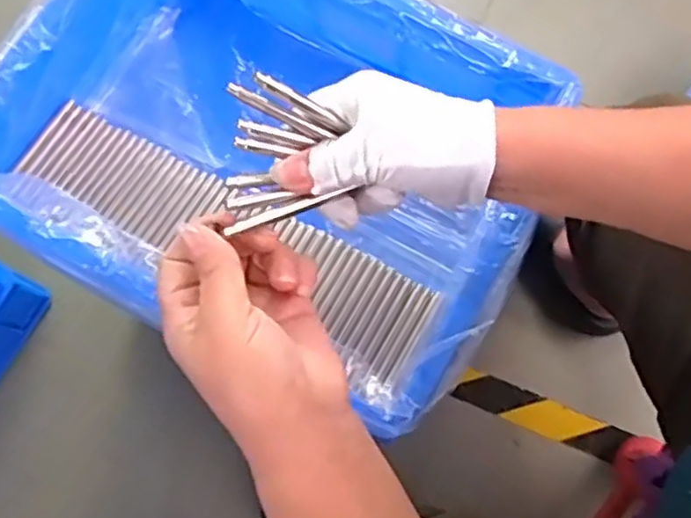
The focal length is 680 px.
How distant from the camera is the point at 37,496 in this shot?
3.139 feet

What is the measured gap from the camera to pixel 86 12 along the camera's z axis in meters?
0.57

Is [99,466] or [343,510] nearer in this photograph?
[343,510]

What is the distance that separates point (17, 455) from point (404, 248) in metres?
0.67

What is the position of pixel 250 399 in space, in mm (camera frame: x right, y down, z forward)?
(-42, 63, 325)

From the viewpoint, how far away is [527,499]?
2.677 feet

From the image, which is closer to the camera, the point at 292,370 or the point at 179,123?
the point at 292,370

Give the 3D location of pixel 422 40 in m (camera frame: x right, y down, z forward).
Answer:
(0.062, -0.176, 0.531)

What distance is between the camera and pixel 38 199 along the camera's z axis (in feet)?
1.75

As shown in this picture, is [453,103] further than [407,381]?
No

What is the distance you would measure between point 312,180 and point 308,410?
0.11 metres

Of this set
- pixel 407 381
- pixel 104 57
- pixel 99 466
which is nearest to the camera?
pixel 407 381

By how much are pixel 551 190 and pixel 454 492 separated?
54.6cm

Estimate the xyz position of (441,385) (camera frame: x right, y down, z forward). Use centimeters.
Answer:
(6.5, 8.4, 46.0)

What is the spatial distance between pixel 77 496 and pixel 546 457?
610 millimetres

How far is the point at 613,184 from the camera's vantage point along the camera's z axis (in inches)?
14.12

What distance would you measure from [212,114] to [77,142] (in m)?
0.12

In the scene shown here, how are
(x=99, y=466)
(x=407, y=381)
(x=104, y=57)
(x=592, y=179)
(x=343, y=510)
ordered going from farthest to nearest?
(x=99, y=466) > (x=104, y=57) > (x=407, y=381) > (x=592, y=179) > (x=343, y=510)

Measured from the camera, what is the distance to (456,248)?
571 mm

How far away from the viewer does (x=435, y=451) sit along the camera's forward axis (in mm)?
828

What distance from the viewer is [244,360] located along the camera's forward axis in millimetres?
330

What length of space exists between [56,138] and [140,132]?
0.08 metres

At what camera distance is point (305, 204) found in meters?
0.36
